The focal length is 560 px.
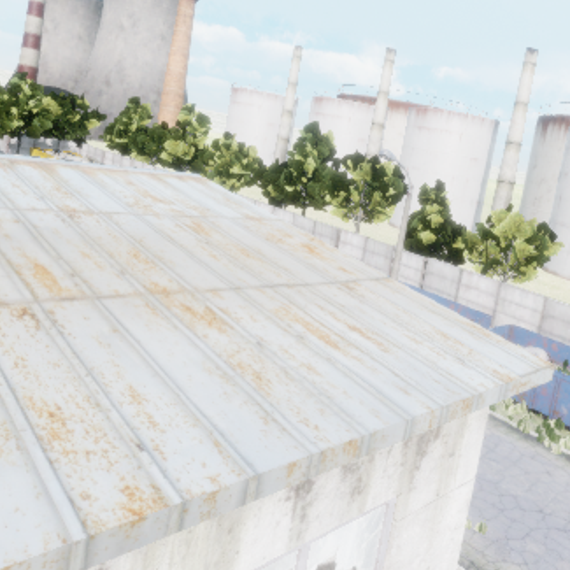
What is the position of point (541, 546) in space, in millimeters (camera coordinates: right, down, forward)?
(7396, 7411, 16311)

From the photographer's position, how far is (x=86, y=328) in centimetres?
516

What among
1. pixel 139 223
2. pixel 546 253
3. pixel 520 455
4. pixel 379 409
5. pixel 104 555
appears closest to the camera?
pixel 104 555

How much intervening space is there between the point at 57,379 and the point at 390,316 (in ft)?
12.2

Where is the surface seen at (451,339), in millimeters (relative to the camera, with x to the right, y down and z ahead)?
(1969, 630, 6507)

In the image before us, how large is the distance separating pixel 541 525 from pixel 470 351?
1394 centimetres

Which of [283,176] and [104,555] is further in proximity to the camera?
[283,176]

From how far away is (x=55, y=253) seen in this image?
21.6 ft

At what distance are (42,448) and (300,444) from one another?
1.55m

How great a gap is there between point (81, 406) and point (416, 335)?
3583mm

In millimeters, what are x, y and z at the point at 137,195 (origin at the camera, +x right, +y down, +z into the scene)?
(-2332, -1520, 9668)

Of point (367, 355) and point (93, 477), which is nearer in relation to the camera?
point (93, 477)

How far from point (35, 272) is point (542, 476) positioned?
1925cm

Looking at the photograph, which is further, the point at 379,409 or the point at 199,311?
the point at 199,311

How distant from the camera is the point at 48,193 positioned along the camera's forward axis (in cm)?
866

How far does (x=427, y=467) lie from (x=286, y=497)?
189 centimetres

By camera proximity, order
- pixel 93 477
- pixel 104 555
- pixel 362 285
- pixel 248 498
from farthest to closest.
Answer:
pixel 362 285, pixel 248 498, pixel 93 477, pixel 104 555

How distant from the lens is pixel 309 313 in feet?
21.0

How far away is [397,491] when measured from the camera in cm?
567

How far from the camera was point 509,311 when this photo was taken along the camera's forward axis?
3241cm

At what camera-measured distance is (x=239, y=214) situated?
9927mm

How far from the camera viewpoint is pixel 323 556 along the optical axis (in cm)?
855

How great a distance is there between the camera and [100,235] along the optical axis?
24.3 feet
